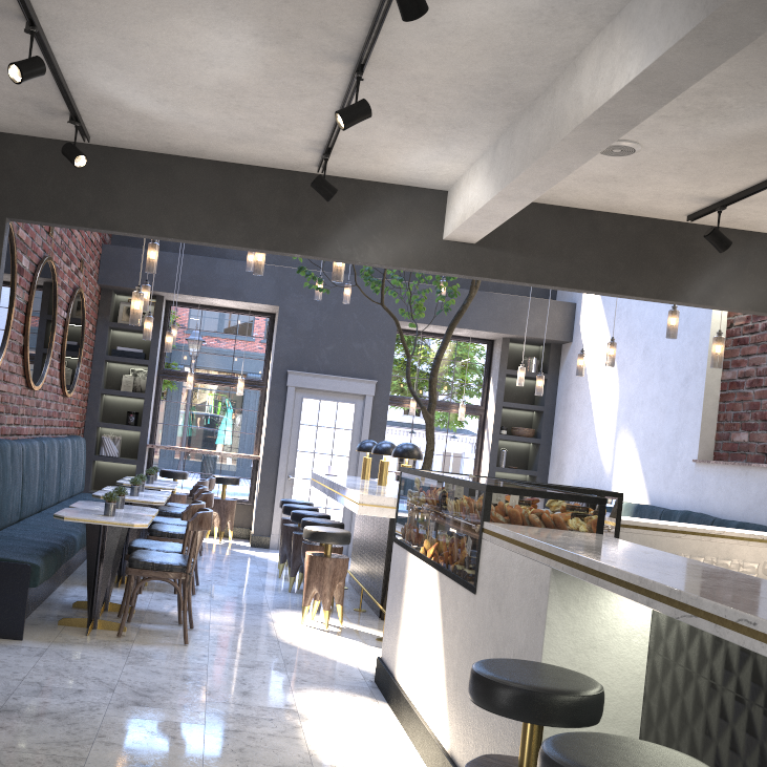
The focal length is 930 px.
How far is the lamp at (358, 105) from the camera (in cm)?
392.8
